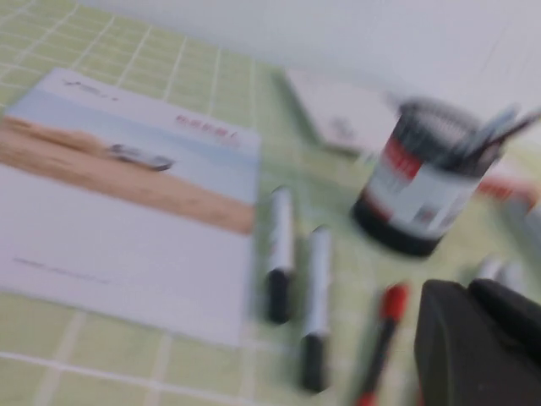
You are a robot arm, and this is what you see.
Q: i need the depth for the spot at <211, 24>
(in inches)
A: 28.8in
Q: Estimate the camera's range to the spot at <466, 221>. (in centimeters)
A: 53.7cm
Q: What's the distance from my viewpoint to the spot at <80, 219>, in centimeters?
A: 34.5cm
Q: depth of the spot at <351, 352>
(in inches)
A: 12.9in
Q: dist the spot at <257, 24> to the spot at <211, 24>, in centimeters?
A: 6.5cm
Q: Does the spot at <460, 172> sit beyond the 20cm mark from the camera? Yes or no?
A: yes
